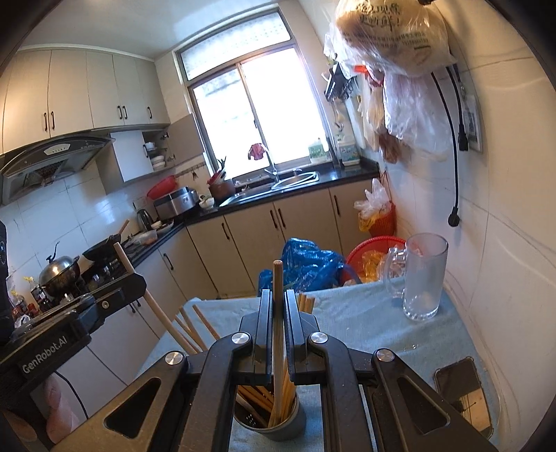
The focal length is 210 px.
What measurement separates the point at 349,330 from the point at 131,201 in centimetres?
197.0

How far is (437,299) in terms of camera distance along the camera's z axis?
0.298 meters

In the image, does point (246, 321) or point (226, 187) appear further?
point (226, 187)

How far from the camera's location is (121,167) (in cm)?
122.2

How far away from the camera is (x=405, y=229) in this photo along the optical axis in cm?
90.7

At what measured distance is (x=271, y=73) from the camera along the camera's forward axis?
149.7 centimetres

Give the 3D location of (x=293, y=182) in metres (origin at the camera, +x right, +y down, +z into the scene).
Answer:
(0.137, -0.406, 1.462)

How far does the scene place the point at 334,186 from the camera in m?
1.245

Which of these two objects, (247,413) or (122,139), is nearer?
(247,413)

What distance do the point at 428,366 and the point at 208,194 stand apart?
2.067 metres

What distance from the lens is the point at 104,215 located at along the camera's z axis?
1312 millimetres

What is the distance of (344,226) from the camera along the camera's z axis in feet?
4.377

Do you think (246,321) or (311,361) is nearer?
(311,361)

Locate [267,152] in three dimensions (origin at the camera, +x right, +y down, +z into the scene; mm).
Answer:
(-60, -717, 1640)

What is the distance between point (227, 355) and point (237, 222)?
1.425 metres

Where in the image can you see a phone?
(462, 393)

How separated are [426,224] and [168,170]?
2.211 m

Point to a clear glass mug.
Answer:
(424, 278)

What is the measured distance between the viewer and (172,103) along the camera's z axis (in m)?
1.621
